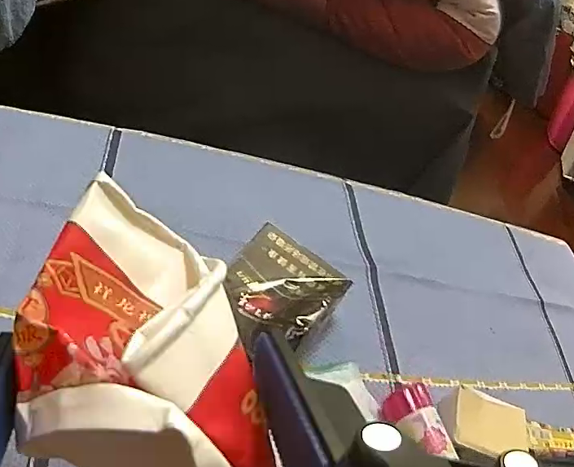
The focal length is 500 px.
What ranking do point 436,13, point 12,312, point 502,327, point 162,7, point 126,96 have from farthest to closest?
point 126,96 > point 162,7 > point 436,13 > point 502,327 > point 12,312

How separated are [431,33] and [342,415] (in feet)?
1.741

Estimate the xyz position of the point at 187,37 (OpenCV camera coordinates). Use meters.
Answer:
(-0.128, -0.271, 0.648)

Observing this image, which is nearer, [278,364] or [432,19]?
[278,364]

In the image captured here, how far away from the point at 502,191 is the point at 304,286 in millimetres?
1669

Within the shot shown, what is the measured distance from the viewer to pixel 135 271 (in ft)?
0.357

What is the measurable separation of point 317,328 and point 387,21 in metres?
0.417

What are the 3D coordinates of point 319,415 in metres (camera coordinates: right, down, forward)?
(0.007, 0.032, 0.087)

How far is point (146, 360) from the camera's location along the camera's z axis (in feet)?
0.303

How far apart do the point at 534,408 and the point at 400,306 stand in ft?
0.376

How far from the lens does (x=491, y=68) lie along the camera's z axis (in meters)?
0.589

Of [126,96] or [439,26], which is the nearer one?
[439,26]

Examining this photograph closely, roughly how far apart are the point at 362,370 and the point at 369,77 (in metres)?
0.428

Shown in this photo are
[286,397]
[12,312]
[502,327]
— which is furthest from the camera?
[502,327]

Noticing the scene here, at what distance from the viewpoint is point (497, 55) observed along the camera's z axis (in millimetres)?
571

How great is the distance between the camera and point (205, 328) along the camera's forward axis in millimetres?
107

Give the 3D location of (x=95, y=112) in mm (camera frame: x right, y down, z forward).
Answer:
(-310, -201, 764)

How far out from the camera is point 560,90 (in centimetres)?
245.0

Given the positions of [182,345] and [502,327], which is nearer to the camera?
[182,345]

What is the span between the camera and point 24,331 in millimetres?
87

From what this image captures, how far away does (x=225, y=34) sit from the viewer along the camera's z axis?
2.053ft

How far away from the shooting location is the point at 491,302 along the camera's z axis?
0.329 metres

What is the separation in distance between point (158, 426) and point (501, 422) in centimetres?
21.0
